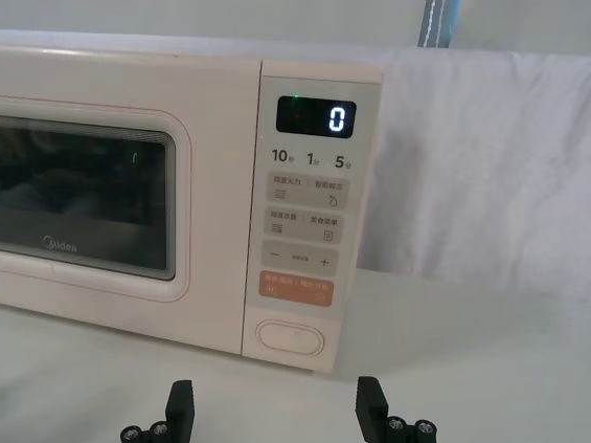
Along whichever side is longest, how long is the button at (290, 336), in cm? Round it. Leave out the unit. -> 6
